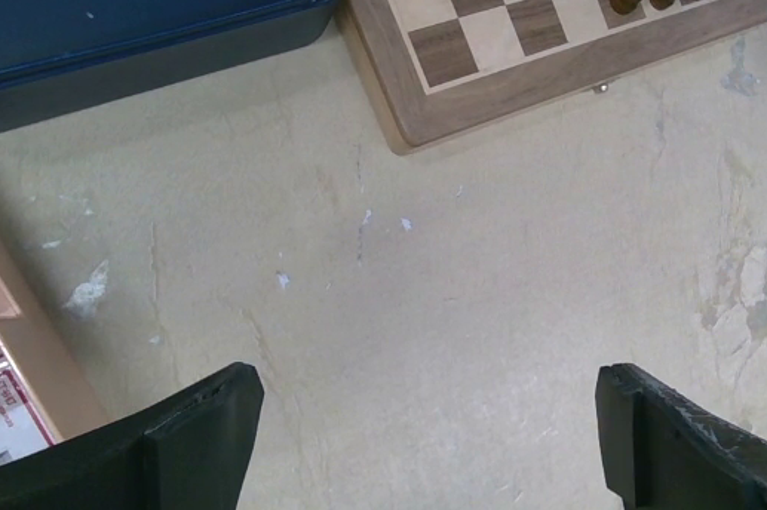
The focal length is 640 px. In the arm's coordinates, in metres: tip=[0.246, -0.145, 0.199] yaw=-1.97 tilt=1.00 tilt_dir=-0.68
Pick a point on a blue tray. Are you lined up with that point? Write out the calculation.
Blue tray: pixel (25, 15)
Going straight down, the gripper lands at: (306, 358)
Offset right in the picture: about -0.129 m
Offset up in the picture: about 0.151 m
Picture right, in the arm's axes = (cos(yaw), sin(yaw)) = (cos(-1.97), sin(-1.97)) = (-0.389, -0.921)
Picture up, in the arm's axes = (-sin(yaw), cos(yaw)) = (0.921, -0.389)
Move = offset right * picture right + offset up * picture up = -0.129 * (-0.389, -0.921) + 0.151 * (0.921, -0.389) = (0.189, 0.060) m
New position = tip + move = (0.246, -0.145) + (0.189, 0.060) = (0.435, -0.085) m
Length of the move = sqrt(0.189^2 + 0.060^2) = 0.198 m
Lined up (within 0.02 m)? 0.198 >= 0.02, so no
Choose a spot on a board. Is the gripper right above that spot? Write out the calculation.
Board: pixel (493, 33)
Going straight down, the gripper lands at: (306, 358)
Offset right in the picture: about 0.089 m
Offset up in the picture: about 0.173 m
Picture right, in the arm's axes = (cos(yaw), sin(yaw)) = (cos(-1.97), sin(-1.97)) = (-0.389, -0.921)
Picture up, in the arm's axes = (-sin(yaw), cos(yaw)) = (0.921, -0.389)
Move = offset right * picture right + offset up * picture up = 0.089 * (-0.389, -0.921) + 0.173 * (0.921, -0.389) = (0.125, -0.149) m
New position = tip + move = (0.246, -0.145) + (0.125, -0.149) = (0.371, -0.294) m
Length of the move = sqrt(0.125^2 + (-0.149)^2) = 0.194 m
Lined up (within 0.02 m)? 0.194 >= 0.02, so no
